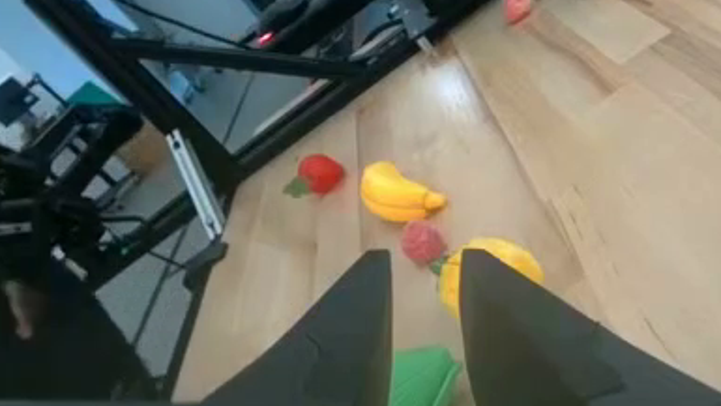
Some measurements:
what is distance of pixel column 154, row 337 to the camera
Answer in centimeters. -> 62.5 centimetres
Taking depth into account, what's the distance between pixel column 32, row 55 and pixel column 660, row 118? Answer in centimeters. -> 535.6 centimetres
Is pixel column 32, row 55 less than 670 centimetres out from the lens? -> yes
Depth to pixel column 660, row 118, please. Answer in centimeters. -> 35.0 centimetres
